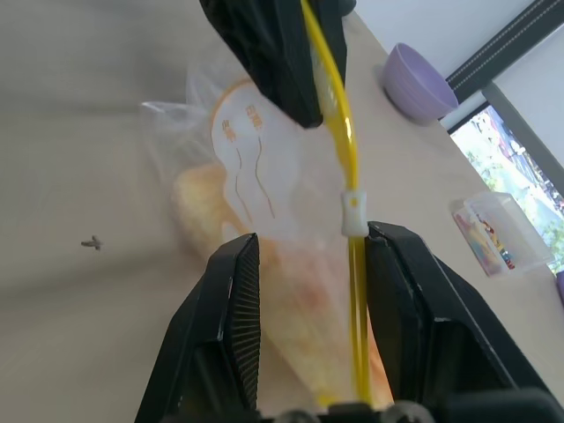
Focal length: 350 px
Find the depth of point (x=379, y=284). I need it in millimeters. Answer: 76 millimeters.
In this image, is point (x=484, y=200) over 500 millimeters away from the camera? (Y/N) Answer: N.
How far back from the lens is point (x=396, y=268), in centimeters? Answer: 7.0 centimeters.
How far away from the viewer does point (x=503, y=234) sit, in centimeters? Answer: 42.5 centimeters.
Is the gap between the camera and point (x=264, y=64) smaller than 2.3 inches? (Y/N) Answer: N.
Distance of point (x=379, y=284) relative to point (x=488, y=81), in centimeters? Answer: 81.5 centimeters.
